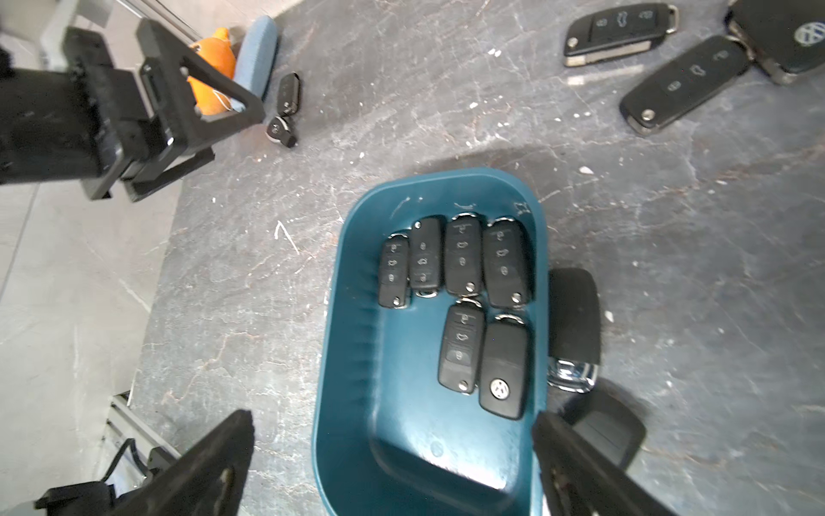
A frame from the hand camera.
The fob at pixel (623, 31) lies to the gripper's right.
To bring the jaws onto the fob at pixel (623, 31) vertically in the wrist view, the gripper should travel 5.2 in up.
With respect to the fingers, the black car key at pixel (462, 339) is located on the right.
